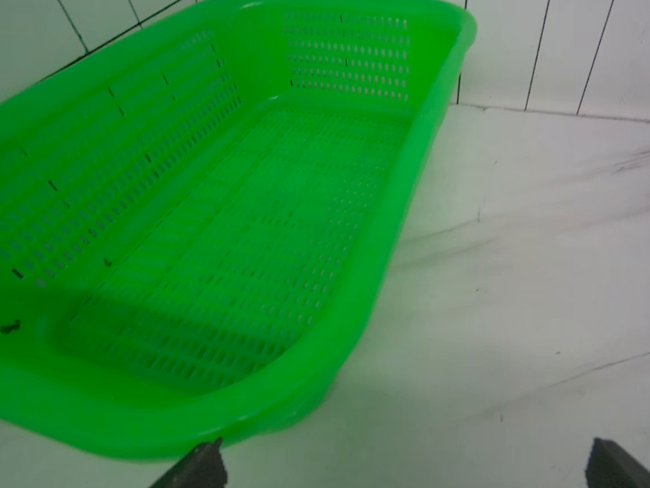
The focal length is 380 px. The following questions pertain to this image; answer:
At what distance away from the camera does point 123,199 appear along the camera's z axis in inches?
13.12

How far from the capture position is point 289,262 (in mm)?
293

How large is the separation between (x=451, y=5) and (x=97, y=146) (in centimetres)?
30.6

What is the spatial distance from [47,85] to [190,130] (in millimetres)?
104

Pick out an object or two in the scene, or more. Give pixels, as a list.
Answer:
- green perforated basket [245, 419]

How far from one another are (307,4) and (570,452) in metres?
0.405

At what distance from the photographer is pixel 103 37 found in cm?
36.8

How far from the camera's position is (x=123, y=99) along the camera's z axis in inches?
12.97

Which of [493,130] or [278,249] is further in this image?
[493,130]

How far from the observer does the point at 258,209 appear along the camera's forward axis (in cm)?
33.5

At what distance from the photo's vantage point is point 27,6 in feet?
1.065

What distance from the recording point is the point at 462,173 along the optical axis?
34.5 cm

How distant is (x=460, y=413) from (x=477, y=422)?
1.1 centimetres

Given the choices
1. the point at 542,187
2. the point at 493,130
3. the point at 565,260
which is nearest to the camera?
the point at 565,260

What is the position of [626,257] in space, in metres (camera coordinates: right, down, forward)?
(0.236, 0.010, 0.260)

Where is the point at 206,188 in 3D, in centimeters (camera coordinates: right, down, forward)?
(-10.1, -4.6, 36.5)

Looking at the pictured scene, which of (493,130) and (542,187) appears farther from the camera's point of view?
(493,130)

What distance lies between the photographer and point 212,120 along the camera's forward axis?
39.9cm
